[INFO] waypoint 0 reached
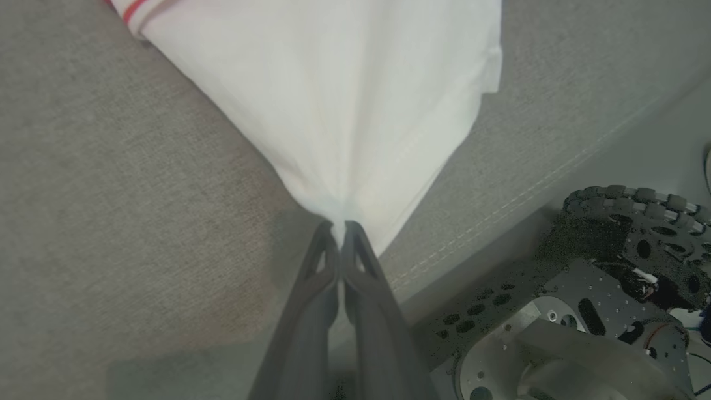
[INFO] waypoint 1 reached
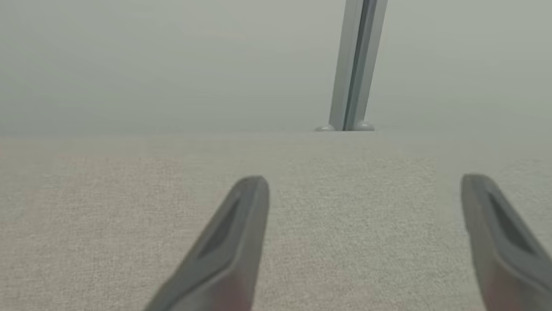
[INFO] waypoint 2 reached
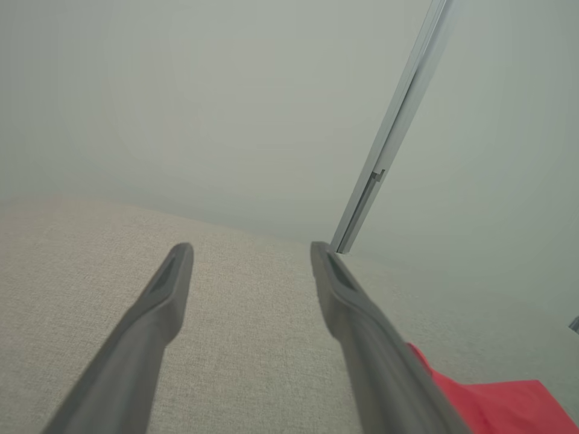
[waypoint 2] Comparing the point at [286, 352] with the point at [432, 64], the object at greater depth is the point at [432, 64].
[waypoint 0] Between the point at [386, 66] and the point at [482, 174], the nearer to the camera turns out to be the point at [386, 66].
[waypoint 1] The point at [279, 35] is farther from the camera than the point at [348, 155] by 0.286 meters.
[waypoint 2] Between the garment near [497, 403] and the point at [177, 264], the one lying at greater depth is the garment near [497, 403].
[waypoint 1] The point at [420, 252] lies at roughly 0.310 meters from the camera.
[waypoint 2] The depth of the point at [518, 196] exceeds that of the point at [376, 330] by 0.814 meters.
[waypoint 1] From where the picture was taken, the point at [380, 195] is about 0.372 meters away.
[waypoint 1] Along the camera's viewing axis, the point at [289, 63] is 0.743 meters out.
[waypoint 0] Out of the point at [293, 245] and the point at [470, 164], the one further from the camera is the point at [470, 164].
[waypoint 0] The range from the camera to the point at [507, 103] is 0.164 meters.
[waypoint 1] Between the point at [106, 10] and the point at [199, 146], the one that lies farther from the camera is the point at [106, 10].
